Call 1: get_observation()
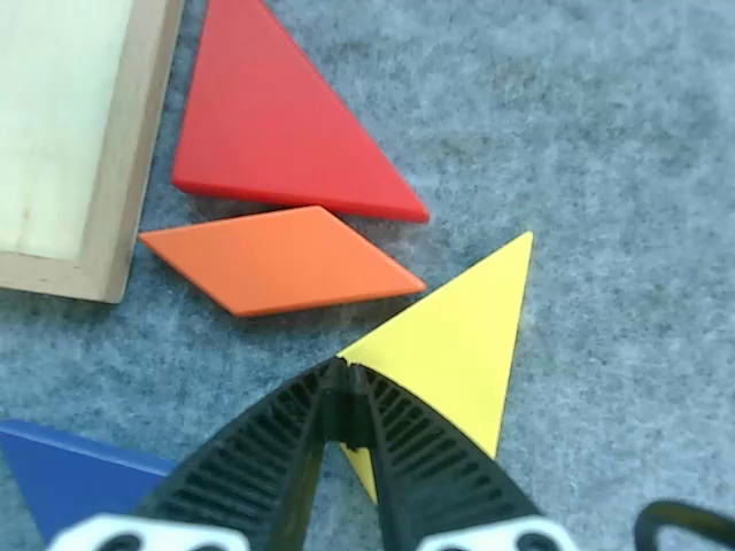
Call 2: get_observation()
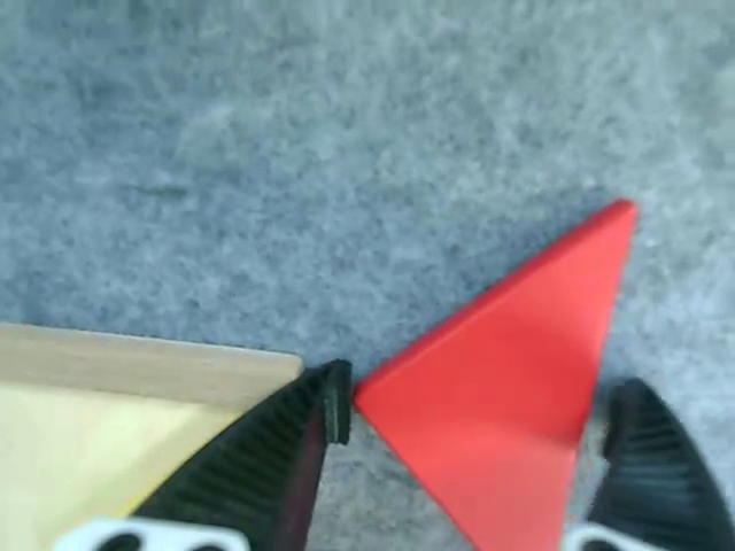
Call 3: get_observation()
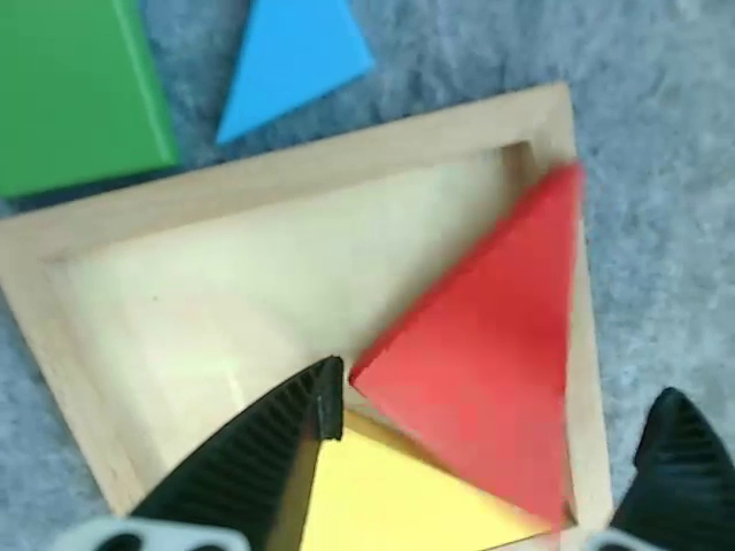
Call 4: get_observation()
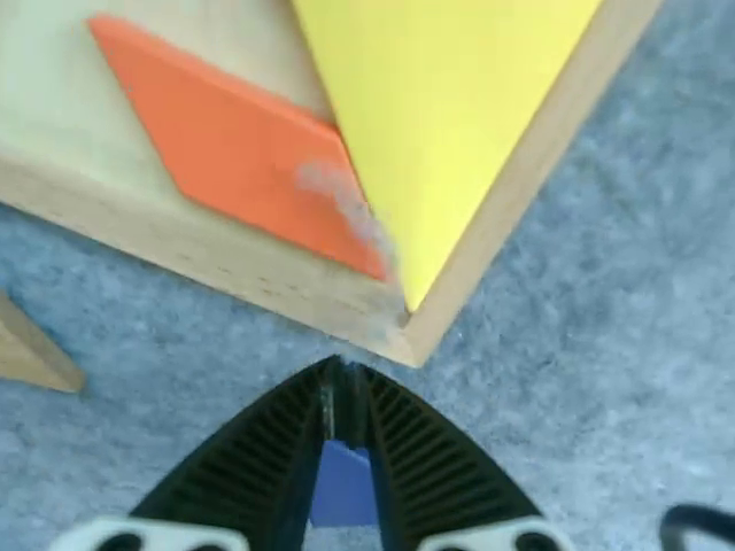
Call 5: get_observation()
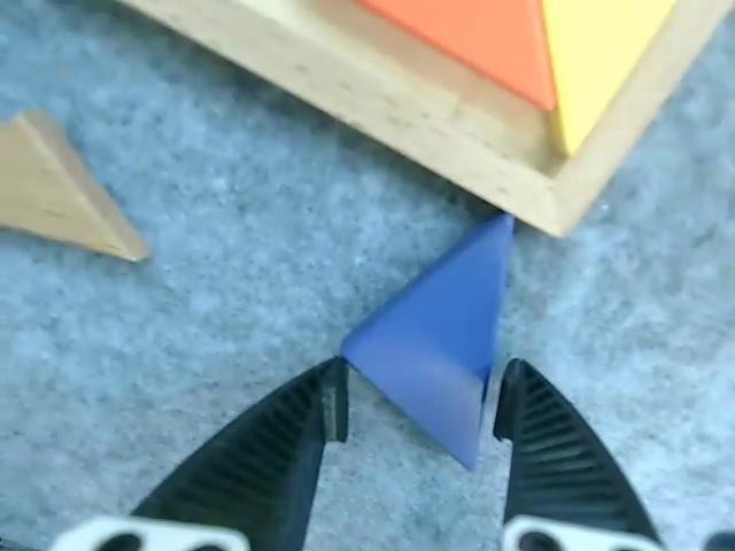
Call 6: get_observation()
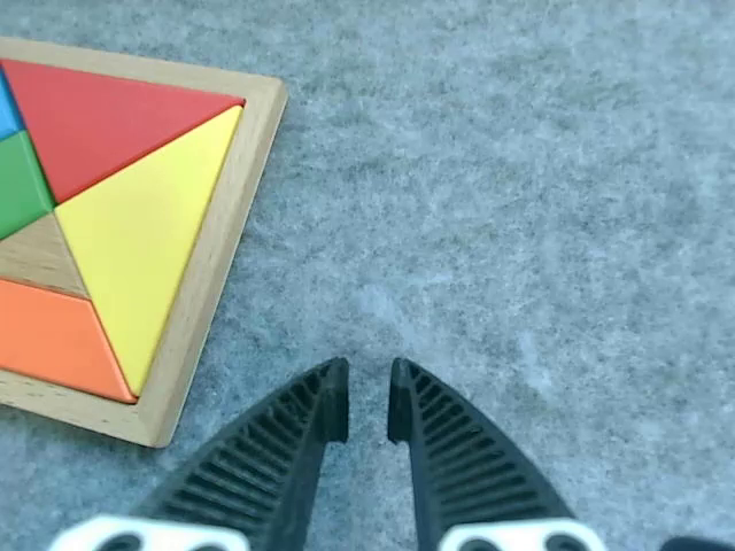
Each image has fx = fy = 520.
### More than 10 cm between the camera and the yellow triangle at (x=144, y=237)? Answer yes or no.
Yes.

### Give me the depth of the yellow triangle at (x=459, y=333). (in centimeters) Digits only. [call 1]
12.7

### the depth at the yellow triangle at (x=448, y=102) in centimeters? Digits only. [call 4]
9.6

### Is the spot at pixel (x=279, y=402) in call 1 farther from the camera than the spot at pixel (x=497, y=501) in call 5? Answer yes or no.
No.

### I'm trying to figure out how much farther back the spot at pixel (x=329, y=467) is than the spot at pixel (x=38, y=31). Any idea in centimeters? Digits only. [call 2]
2.1

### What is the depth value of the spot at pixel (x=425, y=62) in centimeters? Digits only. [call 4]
9.3

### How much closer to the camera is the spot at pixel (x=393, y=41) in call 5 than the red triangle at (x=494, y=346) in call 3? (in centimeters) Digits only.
2.6

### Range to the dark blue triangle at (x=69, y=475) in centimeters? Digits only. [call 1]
12.5

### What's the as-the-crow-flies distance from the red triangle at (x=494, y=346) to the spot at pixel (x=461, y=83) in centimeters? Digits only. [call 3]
5.8

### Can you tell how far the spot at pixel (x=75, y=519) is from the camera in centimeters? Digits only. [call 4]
16.7

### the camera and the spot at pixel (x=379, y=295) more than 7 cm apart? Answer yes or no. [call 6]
Yes.

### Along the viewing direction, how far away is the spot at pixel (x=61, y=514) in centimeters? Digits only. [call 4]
16.7

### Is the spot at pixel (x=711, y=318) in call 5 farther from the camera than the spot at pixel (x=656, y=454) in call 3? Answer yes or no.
Yes.

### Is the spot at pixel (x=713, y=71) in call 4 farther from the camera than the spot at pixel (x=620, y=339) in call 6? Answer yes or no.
No.

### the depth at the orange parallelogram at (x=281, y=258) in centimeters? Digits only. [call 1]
13.0

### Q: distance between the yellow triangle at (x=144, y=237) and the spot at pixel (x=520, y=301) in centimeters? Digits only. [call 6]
11.6

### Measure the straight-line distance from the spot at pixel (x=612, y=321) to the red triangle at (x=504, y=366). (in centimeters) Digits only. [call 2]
2.5

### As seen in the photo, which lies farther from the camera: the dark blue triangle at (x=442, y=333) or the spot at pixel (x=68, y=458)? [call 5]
spot at pixel (x=68, y=458)

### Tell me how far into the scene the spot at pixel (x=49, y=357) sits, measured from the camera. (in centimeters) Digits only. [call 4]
13.0

